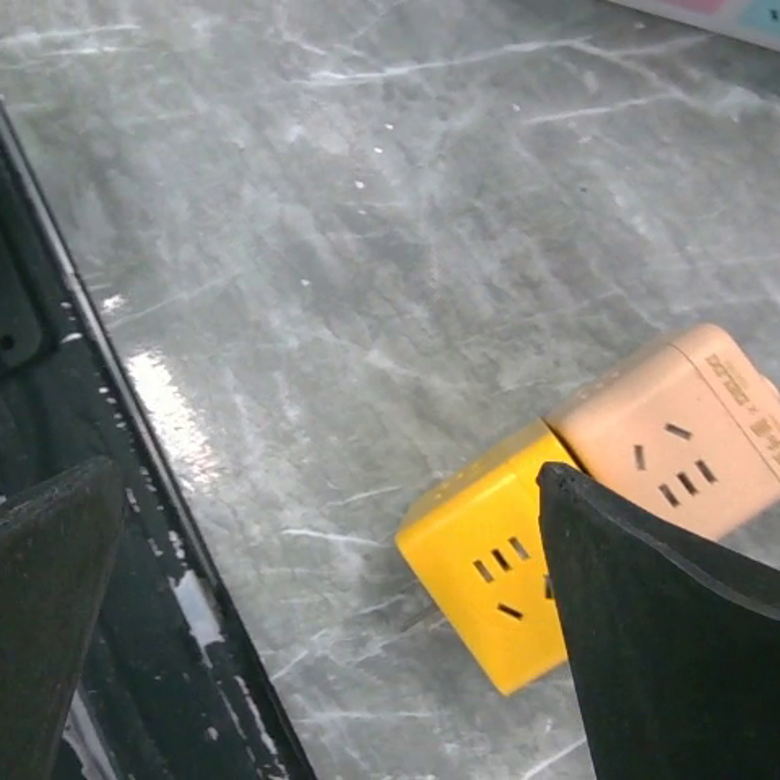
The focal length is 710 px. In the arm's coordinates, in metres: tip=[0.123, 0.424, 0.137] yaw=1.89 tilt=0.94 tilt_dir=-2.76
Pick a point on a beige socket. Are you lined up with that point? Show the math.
Beige socket: at (678, 429)
Where the gripper would land if lowered vertically: (371, 458)
Gap right in the image: about 0.097 m
Gap up in the image: about 0.009 m
Image right, in the arm's axes = (cos(yaw), sin(yaw)) = (cos(1.89), sin(1.89)) = (-0.314, 0.949)
Image up, in the arm's axes = (-sin(yaw), cos(yaw)) = (-0.949, -0.314)
Move = gap right * image right + gap up * image up = 0.097 * (-0.314, 0.949) + 0.009 * (-0.949, -0.314) = (-0.039, 0.089) m
Target = tip + move = (0.123, 0.424) + (-0.039, 0.089) = (0.084, 0.513) m
Distance to move = sqrt((-0.039)^2 + 0.089^2) = 0.097 m
Lined up (within 0.02 m)? 0.097 >= 0.02, so no
